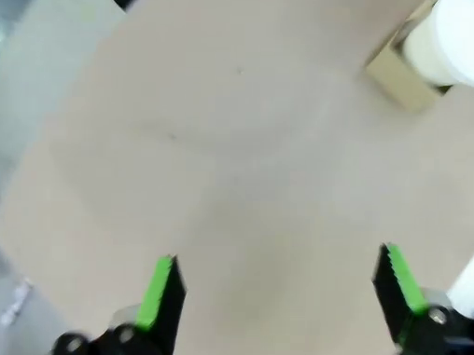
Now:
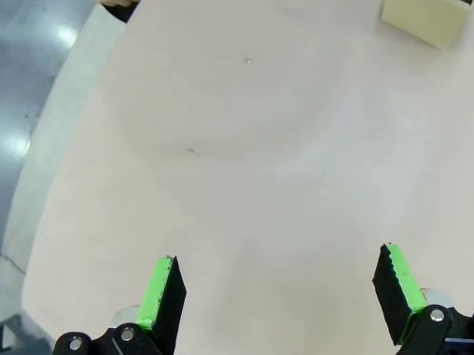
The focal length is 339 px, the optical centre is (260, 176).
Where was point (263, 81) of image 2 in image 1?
[248, 95]
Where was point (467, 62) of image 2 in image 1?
[423, 129]
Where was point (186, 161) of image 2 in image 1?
[166, 145]
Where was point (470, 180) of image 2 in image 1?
[390, 223]
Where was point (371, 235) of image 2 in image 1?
[300, 244]
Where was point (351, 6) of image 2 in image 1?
[344, 49]
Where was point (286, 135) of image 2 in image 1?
[255, 148]
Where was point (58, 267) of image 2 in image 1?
[31, 206]
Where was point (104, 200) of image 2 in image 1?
[86, 159]
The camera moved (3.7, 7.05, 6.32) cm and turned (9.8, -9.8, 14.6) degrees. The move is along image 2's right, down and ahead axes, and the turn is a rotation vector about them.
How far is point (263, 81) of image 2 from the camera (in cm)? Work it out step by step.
Match in image 1: (248, 95)
Lens distortion: small
With the camera's turn undone = (248, 95) rotated by (-9.8, 9.8, -14.6) degrees = (293, 152)
Parallax in y = 152 - 81 = 71 px
Pixels from centre = 152 - 176 = -24 px
Depth = (focal length · move down - pixels from centre · move ahead) / parallax = (339 · 7.05 - (-24) · 6.32) / 71 = (2389.95 - (-151.68)) / 71 = 2541.63 / 71 = 35.8 cm
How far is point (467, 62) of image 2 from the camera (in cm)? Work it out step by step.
Match in image 1: (423, 129)
Lens distortion: too large to triangulate
Estimated depth ≈ 31.5 cm
